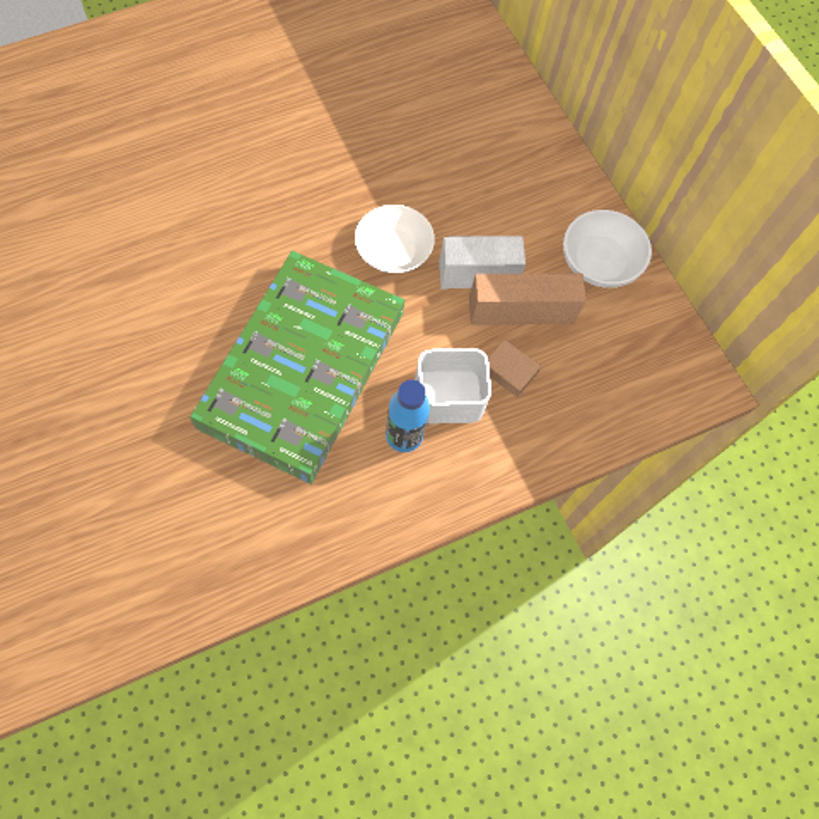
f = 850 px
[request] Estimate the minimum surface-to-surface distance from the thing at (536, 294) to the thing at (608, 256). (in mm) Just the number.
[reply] 19
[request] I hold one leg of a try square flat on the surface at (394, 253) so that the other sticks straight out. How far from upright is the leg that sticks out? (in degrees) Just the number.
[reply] 0
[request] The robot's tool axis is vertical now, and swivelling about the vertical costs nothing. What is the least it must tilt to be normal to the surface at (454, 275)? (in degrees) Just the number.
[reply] 90
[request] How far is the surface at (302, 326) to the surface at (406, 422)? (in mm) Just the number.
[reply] 198
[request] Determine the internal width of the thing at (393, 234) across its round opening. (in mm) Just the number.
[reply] 99
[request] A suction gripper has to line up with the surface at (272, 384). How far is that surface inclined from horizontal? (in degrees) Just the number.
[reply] 0
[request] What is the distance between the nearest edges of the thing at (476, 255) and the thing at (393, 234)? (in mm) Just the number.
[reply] 11
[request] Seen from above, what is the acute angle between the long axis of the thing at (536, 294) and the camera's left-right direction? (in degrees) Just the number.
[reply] 2
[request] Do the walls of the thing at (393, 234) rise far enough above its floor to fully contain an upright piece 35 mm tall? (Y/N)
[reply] N.
